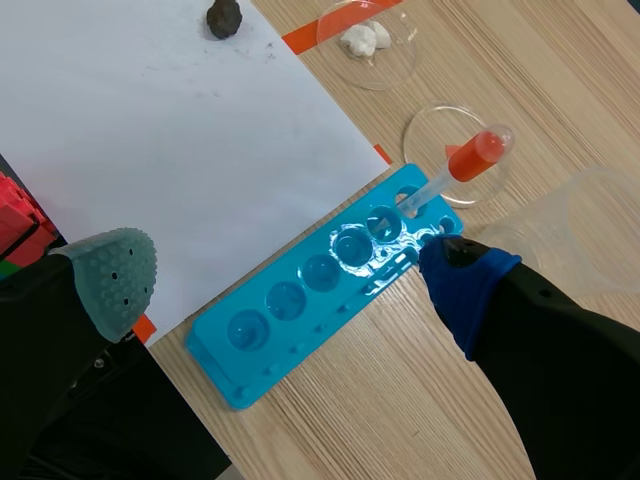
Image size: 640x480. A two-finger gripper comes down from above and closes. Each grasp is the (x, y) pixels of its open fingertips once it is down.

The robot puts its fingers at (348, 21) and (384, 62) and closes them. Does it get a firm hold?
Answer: Yes

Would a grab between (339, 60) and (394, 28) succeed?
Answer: Yes

